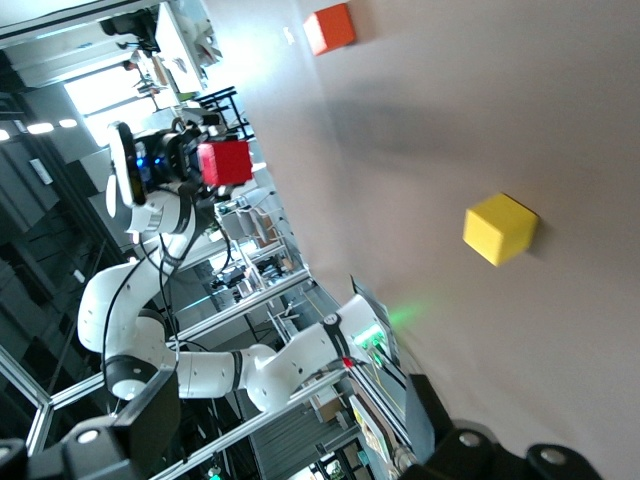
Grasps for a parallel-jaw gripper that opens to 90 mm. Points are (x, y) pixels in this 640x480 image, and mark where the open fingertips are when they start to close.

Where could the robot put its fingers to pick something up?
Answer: [[474, 197], [535, 255]]

